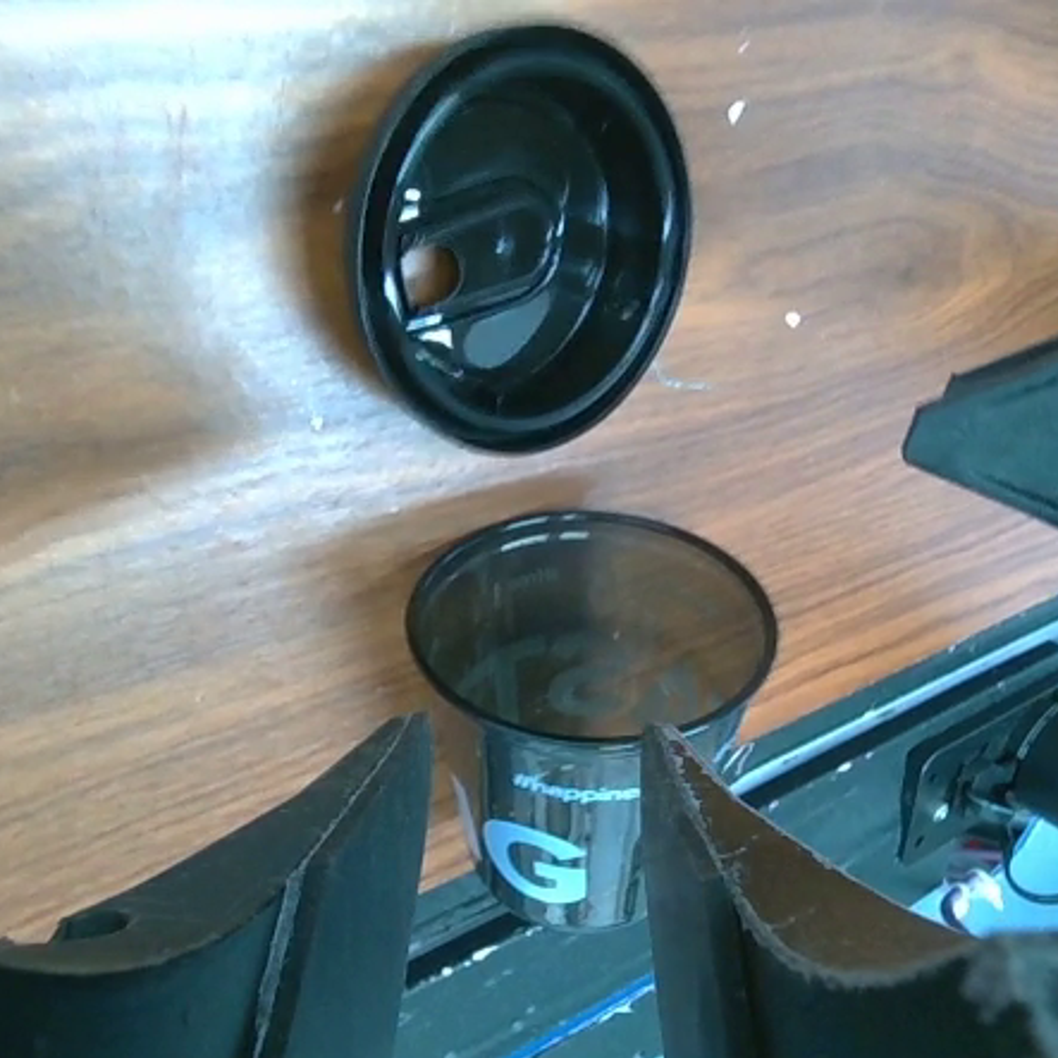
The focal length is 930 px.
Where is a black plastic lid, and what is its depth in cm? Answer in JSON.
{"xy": [524, 177], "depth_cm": 21.0}
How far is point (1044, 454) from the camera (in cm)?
17.9
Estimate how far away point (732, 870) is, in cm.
8.6
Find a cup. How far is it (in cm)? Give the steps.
Location: (576, 631)
Endpoints: (453, 756), (773, 661)
Apparent span = sqrt((773 - 453)^2 + (756 - 661)^2) = 334 px
Physical span: about 7.6 cm
Distance from the camera = focal length * physical span / apparent span = 930 * 7.6 / 334 = 21.2 cm
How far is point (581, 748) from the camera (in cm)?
19.4
